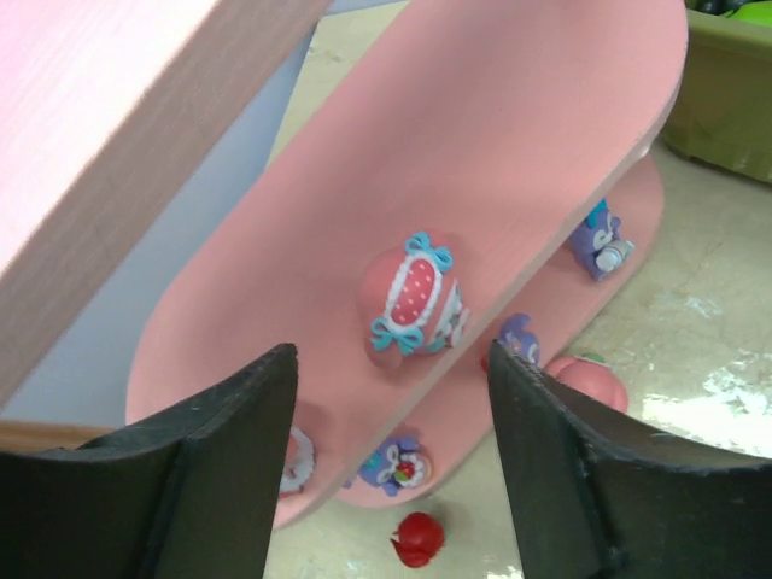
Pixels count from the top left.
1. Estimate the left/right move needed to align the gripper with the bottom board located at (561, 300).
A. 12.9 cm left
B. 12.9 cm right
B.
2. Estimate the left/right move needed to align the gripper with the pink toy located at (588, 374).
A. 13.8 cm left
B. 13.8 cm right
B.
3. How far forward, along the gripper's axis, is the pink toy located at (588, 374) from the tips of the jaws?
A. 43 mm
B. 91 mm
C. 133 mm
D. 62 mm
B.
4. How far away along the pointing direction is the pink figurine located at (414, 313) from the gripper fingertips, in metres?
0.025 m
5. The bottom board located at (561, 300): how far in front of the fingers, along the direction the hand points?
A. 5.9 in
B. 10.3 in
A.
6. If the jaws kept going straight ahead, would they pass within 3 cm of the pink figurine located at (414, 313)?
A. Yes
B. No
A.
